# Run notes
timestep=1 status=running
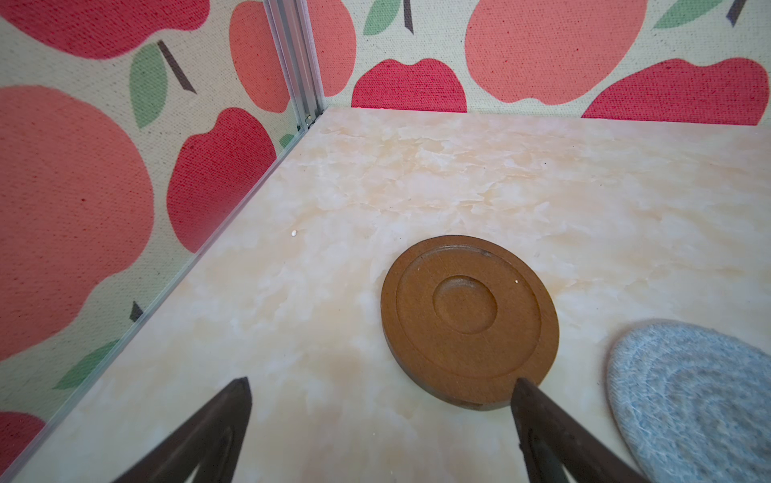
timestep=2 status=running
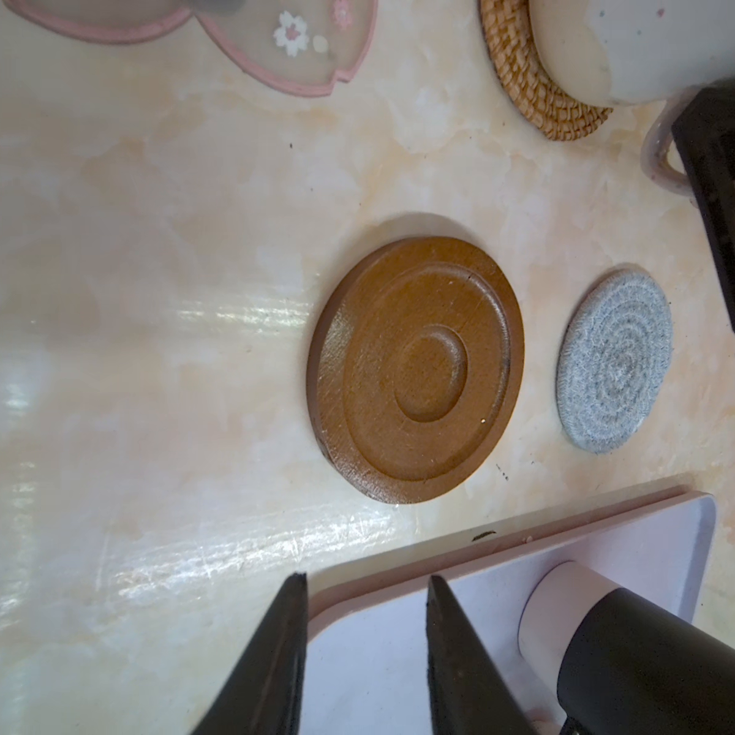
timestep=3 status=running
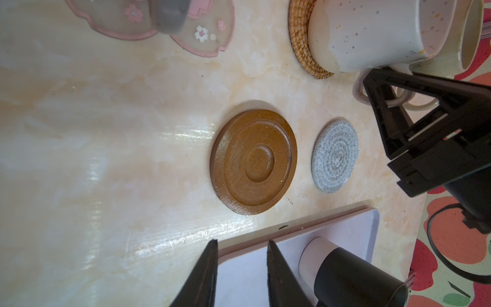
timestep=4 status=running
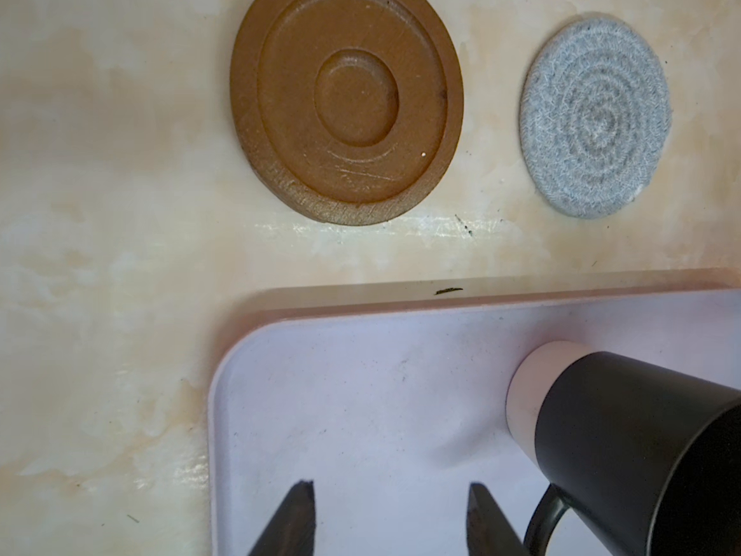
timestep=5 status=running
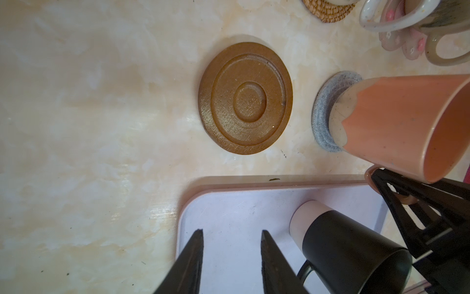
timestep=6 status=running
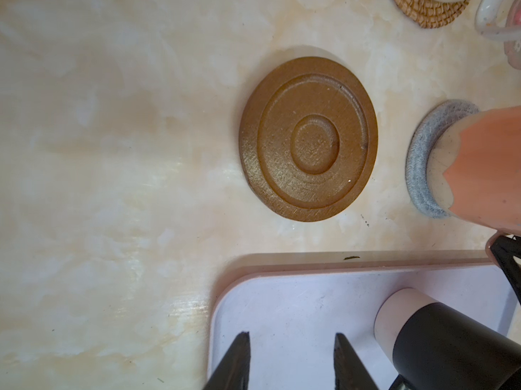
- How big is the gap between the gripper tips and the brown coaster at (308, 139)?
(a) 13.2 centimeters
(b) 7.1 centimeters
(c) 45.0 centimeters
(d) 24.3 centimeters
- a
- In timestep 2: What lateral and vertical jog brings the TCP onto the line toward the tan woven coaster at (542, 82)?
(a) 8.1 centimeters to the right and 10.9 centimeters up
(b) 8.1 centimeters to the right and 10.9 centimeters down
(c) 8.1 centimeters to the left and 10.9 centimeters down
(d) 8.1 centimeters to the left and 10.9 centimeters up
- a
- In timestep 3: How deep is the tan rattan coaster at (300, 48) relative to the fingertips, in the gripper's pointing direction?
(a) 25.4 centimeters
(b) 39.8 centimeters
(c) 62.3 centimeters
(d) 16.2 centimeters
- d
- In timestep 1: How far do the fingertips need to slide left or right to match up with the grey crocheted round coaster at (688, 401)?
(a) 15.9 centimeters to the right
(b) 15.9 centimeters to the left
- a
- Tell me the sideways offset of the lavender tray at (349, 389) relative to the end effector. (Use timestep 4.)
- 1.9 centimeters to the left.
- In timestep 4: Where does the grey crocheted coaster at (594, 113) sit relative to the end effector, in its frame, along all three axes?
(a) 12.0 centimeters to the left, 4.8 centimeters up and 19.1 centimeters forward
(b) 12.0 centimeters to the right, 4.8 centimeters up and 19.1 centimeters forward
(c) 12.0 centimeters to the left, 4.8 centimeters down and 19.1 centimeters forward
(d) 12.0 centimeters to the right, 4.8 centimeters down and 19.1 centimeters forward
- b
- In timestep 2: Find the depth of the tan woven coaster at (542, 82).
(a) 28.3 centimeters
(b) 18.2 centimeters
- b
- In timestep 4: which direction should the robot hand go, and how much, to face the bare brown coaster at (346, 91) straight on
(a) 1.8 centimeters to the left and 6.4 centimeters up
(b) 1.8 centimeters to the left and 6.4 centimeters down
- a
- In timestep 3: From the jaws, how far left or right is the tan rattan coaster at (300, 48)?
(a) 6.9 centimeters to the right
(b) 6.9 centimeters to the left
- a
